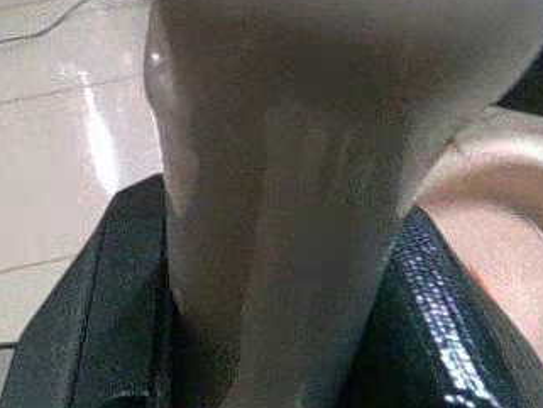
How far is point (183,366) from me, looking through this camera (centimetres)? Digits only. 7
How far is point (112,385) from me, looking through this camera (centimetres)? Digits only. 6
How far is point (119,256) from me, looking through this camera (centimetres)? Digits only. 7
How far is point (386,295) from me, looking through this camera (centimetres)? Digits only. 7
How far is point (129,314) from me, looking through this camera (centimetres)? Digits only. 6
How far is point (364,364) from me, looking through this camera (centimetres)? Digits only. 7
